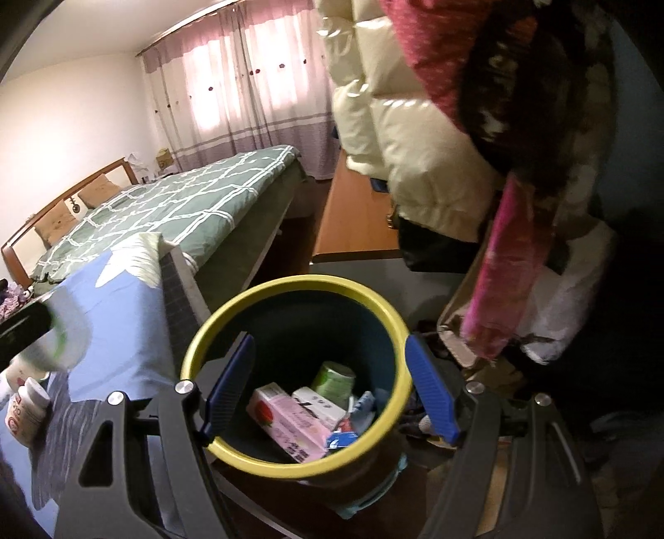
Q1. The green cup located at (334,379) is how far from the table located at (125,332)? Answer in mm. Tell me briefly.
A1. Somewhere around 278mm.

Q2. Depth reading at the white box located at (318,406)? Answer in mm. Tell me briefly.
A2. Looks like 293mm.

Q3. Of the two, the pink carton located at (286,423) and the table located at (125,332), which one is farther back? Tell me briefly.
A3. The pink carton lies farther out.

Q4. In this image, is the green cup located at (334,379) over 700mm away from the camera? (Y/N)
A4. N

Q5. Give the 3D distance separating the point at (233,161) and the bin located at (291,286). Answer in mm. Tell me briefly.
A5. Around 1953mm.

